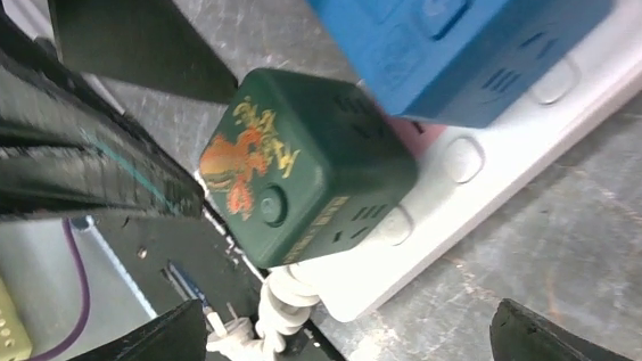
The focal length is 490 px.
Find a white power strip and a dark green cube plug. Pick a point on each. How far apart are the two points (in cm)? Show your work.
White power strip: pixel (478, 163), depth ≈ 18.6 cm
Dark green cube plug: pixel (307, 165), depth ≈ 16.0 cm
Offset across the image ≈ 6.2 cm
Depth offset = 18.6 - 16.0 = 2.6 cm
Distance = √(offset across the image² + depth offset²) = √(6.2² + 2.6²) = 6.7 cm
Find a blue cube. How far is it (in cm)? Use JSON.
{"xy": [451, 41], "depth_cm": 12.3}
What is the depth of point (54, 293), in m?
0.536
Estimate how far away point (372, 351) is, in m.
0.274
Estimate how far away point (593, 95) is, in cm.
15.8
